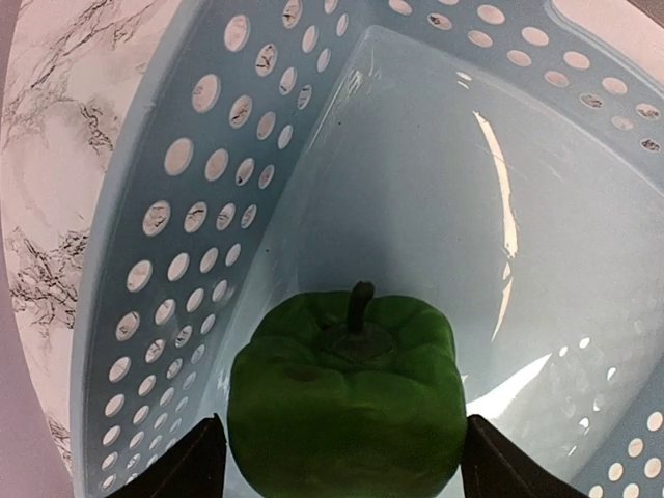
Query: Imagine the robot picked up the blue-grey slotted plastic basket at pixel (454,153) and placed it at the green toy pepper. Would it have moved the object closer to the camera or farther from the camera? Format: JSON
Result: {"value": "closer"}
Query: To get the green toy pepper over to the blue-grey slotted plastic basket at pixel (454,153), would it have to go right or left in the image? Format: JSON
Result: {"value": "right"}
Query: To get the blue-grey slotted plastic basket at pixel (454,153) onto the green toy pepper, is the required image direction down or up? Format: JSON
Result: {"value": "down"}
